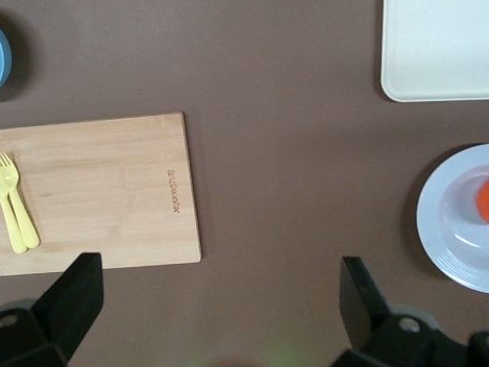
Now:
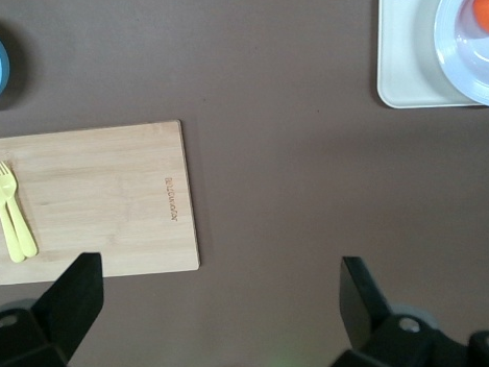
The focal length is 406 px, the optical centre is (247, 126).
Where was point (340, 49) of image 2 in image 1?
[344, 42]
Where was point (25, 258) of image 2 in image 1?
[27, 249]
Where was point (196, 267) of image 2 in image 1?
[198, 259]
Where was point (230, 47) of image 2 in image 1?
[234, 39]
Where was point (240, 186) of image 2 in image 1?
[242, 179]
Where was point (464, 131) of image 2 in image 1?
[467, 126]
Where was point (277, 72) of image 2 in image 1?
[281, 65]
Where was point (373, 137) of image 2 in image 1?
[376, 131]
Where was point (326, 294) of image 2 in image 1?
[327, 287]
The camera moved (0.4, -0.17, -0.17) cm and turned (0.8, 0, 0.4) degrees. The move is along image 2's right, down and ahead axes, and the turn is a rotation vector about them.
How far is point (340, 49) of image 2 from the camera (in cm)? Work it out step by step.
Same point in image 1: (344, 42)
Lens distortion: small
Corrected for the turn = (344, 42) rotated by (-0.8, 0, -0.4) degrees = (343, 47)
Disparity in x = 343 - 340 = 3 px, too small to triangulate
Depth by eye: about 57.8 cm
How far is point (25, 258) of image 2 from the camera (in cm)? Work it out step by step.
Same point in image 1: (27, 249)
Lens distortion: small
Corrected for the turn = (27, 249) rotated by (-0.8, 0, -0.4) degrees = (27, 257)
Disparity in x = 27 - 25 = 2 px, too small to triangulate
Depth by eye: about 62.7 cm
